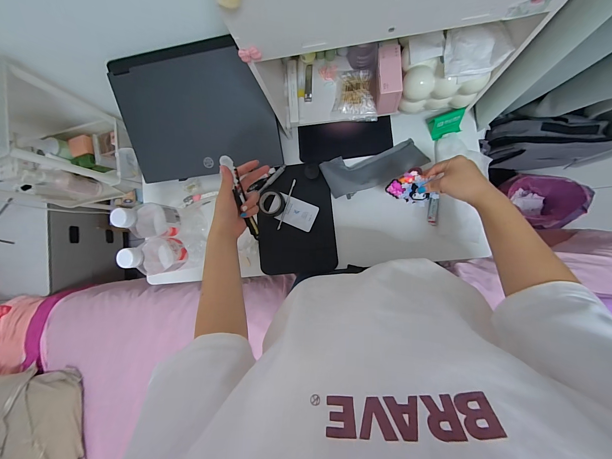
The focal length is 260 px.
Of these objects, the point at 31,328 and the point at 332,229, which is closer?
the point at 332,229

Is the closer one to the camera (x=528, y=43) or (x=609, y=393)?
(x=609, y=393)

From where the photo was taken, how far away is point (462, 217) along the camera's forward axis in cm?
54.0

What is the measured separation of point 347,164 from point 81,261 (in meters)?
1.232

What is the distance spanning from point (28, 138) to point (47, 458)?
0.937m

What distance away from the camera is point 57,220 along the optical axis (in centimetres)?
103.6

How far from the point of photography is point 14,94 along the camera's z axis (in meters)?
0.641

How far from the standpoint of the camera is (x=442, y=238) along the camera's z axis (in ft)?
1.810

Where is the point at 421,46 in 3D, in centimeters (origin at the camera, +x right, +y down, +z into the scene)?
(18.7, -29.7, 42.9)

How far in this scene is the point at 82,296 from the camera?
94.4cm

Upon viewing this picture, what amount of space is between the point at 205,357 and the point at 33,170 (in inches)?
32.13

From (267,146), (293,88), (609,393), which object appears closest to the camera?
(609,393)

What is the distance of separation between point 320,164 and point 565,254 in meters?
0.679

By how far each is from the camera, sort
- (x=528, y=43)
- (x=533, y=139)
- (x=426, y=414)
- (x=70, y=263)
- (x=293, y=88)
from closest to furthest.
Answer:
(x=426, y=414) < (x=528, y=43) < (x=293, y=88) < (x=533, y=139) < (x=70, y=263)

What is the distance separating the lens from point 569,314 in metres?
0.259

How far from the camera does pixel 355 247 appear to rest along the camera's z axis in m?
0.610

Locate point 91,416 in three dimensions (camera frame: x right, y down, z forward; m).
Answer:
(-0.685, 0.599, 0.846)

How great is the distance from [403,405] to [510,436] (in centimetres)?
5.8

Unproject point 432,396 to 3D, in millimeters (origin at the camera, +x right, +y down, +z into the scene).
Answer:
(84, 111, 176)

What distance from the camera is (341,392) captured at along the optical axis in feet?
0.618

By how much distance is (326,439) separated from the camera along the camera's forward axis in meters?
0.164

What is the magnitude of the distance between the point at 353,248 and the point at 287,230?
0.158m

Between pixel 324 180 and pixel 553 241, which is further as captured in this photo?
pixel 553 241
